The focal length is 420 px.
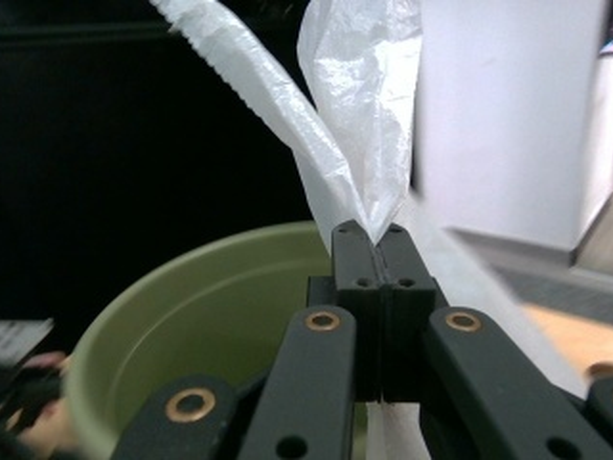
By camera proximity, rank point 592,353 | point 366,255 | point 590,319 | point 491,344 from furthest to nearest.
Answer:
point 590,319
point 592,353
point 366,255
point 491,344

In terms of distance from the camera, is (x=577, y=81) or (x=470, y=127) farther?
(x=470, y=127)

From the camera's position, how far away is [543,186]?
1.632 m

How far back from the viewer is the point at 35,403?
0.378 meters

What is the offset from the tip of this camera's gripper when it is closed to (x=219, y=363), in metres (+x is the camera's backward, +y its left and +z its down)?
(-0.208, 0.081, 0.094)

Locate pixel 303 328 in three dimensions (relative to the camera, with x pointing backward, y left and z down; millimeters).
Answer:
(-69, 0, 16)

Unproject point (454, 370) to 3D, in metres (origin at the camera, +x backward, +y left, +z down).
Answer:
(-0.060, -0.022, 0.021)

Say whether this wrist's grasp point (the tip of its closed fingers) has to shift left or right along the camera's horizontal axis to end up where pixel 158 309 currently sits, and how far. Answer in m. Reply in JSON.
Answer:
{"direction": "left", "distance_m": 0.115}

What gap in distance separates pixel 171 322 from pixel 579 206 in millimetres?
1767

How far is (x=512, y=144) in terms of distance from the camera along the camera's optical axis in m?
1.646

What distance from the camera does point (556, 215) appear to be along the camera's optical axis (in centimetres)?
164.3

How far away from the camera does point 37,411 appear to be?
38.1 cm

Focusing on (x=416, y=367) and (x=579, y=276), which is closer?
(x=416, y=367)

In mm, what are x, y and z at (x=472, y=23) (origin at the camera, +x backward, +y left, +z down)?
(-1572, -644, -800)

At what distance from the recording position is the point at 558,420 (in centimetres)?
4.8

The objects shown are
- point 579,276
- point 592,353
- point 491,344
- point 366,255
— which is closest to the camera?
point 491,344

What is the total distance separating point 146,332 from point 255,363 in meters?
0.094

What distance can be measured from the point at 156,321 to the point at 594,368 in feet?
1.352

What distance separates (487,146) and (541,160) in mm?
217

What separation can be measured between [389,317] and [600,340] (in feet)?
1.565

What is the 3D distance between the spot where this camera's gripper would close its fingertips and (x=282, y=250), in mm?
219

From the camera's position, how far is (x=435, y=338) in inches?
2.64

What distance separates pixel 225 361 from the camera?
1.057 ft

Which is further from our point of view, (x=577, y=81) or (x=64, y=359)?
(x=577, y=81)

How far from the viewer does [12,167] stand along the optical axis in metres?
0.790

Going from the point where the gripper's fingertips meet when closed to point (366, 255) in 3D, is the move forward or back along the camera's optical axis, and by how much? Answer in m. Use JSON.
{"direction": "back", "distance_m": 0.021}

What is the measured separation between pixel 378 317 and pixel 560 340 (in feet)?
1.513
